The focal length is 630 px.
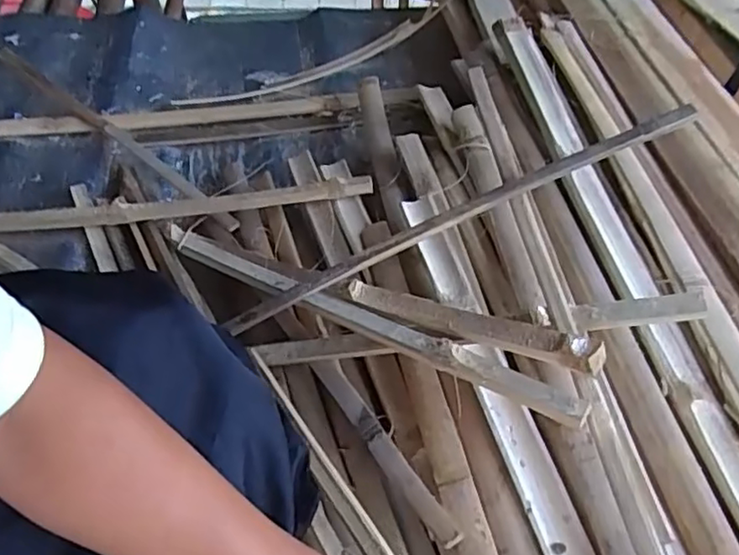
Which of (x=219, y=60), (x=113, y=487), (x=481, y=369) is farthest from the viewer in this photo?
(x=219, y=60)

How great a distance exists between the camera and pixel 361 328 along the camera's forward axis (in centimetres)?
55.6

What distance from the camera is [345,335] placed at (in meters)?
0.574

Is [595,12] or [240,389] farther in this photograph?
[595,12]

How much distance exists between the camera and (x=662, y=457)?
0.474 m

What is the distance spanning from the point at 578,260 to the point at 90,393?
0.444m

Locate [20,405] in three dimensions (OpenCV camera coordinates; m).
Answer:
(-0.178, 0.065, 0.315)

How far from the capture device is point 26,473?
32.3 cm

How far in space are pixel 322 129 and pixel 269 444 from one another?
59.7cm

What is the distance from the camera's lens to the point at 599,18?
887 millimetres

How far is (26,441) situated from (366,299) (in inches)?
12.51

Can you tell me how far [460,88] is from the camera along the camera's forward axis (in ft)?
3.006

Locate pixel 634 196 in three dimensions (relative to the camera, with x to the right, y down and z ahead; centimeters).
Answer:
(26.5, -8.1, 64.4)

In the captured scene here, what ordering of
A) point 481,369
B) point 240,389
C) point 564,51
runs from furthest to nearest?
1. point 564,51
2. point 481,369
3. point 240,389

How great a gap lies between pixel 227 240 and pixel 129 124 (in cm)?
29.7

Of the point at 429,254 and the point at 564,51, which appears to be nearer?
the point at 429,254

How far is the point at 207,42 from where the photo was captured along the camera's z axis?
3.563 feet

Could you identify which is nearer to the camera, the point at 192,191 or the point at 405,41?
the point at 192,191

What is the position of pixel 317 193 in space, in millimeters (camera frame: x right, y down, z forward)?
(-60, -95, 715)

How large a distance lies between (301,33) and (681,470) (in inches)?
35.67

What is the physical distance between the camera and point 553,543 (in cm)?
45.4

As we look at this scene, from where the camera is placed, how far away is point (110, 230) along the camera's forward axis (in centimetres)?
73.3

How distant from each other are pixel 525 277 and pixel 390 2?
936 millimetres
